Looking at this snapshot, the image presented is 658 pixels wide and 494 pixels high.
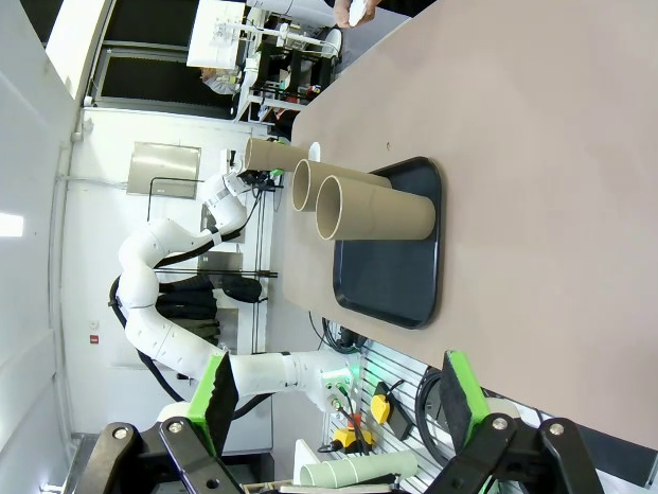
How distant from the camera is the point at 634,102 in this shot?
0.861 feet

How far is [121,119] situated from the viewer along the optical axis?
3693 millimetres

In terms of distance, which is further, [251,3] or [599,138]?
[251,3]

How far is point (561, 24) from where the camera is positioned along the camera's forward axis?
0.331 meters

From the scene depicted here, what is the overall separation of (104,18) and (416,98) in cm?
462.1

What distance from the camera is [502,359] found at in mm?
408

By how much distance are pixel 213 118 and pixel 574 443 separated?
4.609m

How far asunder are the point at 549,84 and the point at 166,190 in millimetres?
4203

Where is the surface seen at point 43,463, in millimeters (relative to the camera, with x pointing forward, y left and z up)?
(2570, 2823, -2118)

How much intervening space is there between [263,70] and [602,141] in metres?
3.102

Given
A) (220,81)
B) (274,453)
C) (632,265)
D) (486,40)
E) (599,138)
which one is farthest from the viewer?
(274,453)

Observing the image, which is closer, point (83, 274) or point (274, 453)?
point (83, 274)

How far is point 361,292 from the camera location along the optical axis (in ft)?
2.423

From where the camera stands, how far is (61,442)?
3271mm

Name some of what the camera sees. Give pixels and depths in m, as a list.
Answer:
- tray cups (373, 210): 0.492 m

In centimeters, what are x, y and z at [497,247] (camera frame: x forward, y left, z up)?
(43.3, -20.4, 0.0)

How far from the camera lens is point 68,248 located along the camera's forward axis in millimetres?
3540

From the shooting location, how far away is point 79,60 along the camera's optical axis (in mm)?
3087
